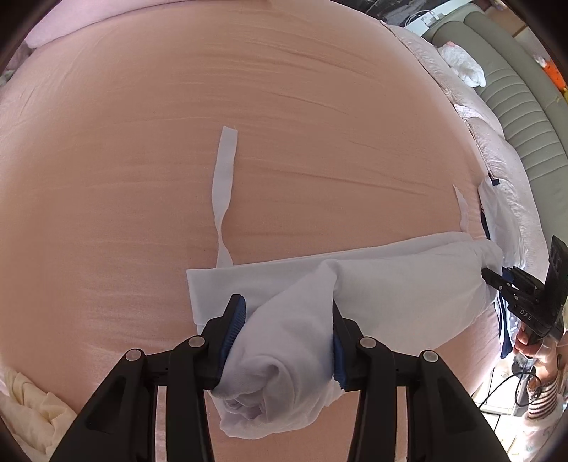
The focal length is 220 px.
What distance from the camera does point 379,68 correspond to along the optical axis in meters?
0.24

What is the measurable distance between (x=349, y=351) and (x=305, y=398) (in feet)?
0.09

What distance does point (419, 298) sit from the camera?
14.4 cm

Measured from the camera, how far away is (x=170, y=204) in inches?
4.77

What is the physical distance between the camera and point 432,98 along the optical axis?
28.1 centimetres

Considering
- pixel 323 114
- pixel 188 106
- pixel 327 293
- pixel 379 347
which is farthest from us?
pixel 323 114

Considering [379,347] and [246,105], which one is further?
[246,105]

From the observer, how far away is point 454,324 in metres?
0.16

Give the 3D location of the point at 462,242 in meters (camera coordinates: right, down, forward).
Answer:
(0.201, -0.001, 0.182)

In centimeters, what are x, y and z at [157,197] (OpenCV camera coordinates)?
(-7.6, -2.9, 12.0)

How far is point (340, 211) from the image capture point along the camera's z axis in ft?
0.50

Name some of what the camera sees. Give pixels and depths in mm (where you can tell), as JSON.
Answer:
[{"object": "white garment", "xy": [390, 280], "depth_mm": 138}, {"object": "white soft toy", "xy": [461, 65]}, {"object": "green padded headboard", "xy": [514, 106]}, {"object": "pink bed sheet", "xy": [248, 106], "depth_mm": 153}]

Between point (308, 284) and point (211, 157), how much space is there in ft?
0.34

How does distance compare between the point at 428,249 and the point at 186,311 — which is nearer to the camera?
the point at 186,311

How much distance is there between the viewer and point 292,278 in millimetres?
129

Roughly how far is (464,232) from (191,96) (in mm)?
320

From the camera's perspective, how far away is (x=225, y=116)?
145 millimetres

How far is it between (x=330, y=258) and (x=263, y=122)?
11.5 centimetres
